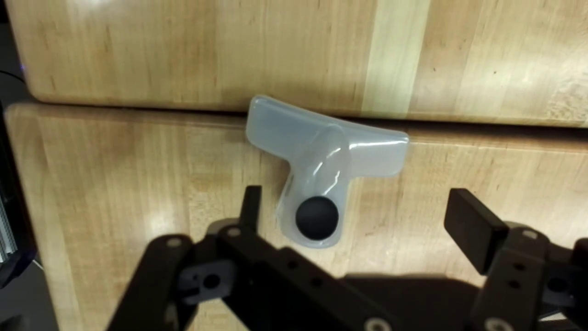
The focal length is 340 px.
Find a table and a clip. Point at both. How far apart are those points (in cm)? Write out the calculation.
Table: at (137, 174), depth ≈ 19.7 cm
Clip: at (319, 177), depth ≈ 16.4 cm
Offset across the image ≈ 10.4 cm
Depth offset = 19.7 - 16.4 = 3.3 cm
Straight-line distance = sqrt(offset across the image^2 + depth offset^2) = sqrt(10.4^2 + 3.3^2) = 10.9 cm
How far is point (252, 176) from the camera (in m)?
0.199
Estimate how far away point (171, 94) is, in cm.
18.0
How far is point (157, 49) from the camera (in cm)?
17.0
